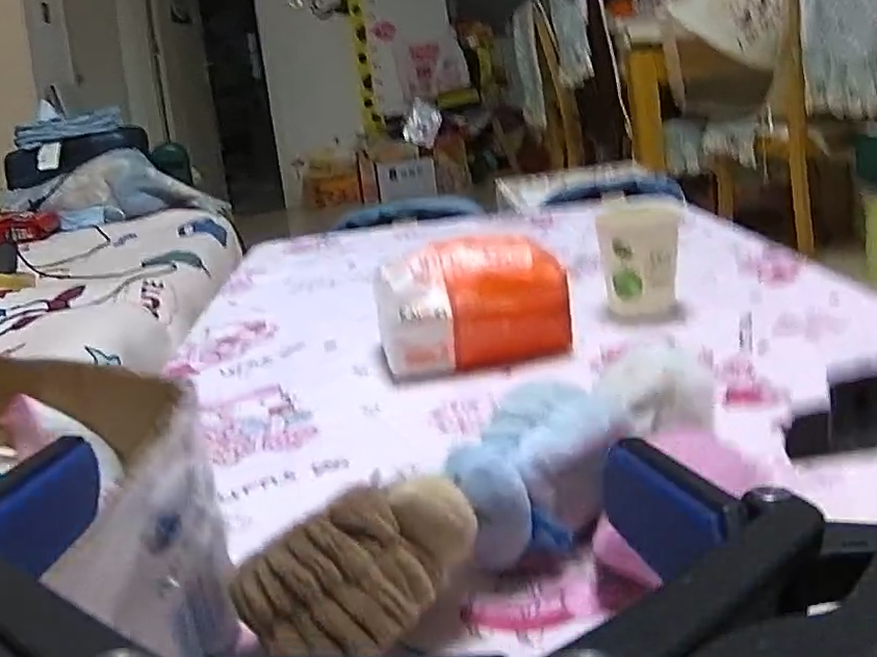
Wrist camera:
Before I do anything, I need to know how wide the orange tissue pack is.
[A] 85 millimeters [B] 135 millimeters
[A]
Which one's further back, the orange tissue pack or the cardboard box at (119, 403)?
[A] the orange tissue pack [B] the cardboard box
[A]
How far are the orange tissue pack at (460, 305) and the paper cup at (633, 230) from each other?
[A] 71 millimeters [B] 533 millimeters [C] 273 millimeters [D] 139 millimeters
[D]
Quick question, how long is the orange tissue pack?
[A] 119 millimeters [B] 196 millimeters
[A]
